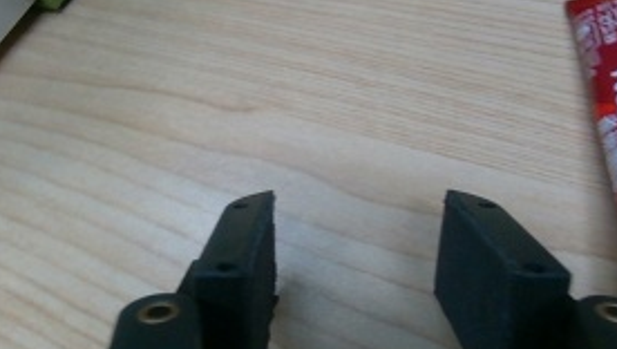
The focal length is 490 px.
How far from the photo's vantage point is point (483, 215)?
8.2cm

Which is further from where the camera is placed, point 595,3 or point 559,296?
point 595,3

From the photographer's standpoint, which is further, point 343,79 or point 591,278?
point 343,79

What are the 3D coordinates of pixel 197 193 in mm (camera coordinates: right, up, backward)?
(-29, -5, -127)

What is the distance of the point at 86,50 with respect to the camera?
16.5cm

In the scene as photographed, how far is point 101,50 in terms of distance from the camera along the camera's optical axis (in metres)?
0.165

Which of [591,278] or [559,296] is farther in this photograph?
[591,278]

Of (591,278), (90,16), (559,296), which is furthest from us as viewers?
(90,16)

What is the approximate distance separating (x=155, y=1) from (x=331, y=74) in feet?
0.247

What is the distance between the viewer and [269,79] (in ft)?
0.494

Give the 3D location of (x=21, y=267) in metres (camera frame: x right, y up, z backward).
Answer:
(-0.071, -0.023, -0.118)

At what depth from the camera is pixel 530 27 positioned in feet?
0.510

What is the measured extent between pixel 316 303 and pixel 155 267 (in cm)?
4.0

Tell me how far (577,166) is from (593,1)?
5.9 centimetres

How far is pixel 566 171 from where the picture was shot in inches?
4.86

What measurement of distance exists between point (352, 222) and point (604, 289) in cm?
5.8

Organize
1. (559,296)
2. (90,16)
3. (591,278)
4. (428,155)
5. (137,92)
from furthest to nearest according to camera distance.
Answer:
(90,16), (137,92), (428,155), (591,278), (559,296)

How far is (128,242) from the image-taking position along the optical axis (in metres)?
0.120

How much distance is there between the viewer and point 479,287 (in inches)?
2.98

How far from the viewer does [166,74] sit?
15.5cm

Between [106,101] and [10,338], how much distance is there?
7.3 cm

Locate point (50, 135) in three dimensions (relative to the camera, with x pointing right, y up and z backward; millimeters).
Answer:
(-76, 11, -144)

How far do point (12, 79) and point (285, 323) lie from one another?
123 millimetres
